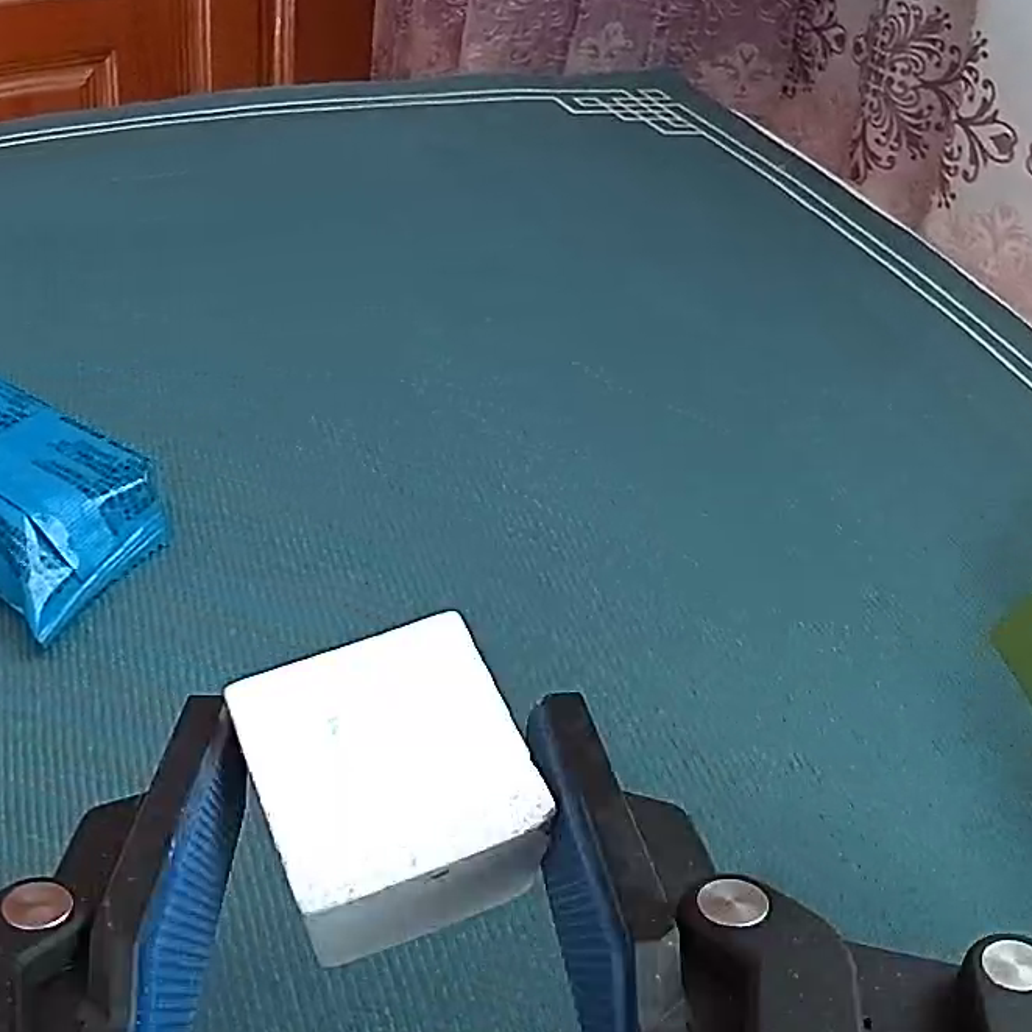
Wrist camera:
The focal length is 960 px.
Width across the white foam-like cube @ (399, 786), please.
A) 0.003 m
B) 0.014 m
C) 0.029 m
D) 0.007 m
C
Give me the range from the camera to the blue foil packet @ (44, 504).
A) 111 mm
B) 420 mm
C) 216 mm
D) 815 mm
C
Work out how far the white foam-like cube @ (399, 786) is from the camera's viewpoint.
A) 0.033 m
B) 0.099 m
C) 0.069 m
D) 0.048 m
B
